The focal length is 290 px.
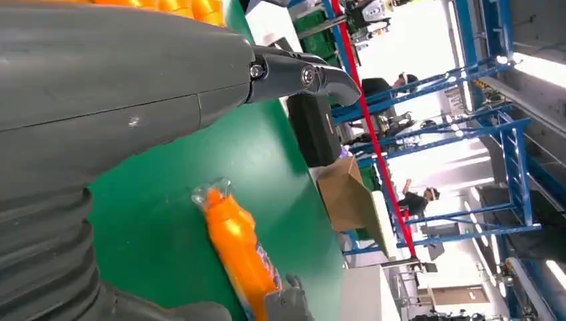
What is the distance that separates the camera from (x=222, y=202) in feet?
1.424

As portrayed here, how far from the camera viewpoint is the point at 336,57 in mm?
2341

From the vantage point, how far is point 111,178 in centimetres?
34.5

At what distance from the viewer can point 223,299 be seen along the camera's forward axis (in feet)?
1.524

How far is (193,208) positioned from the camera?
453mm
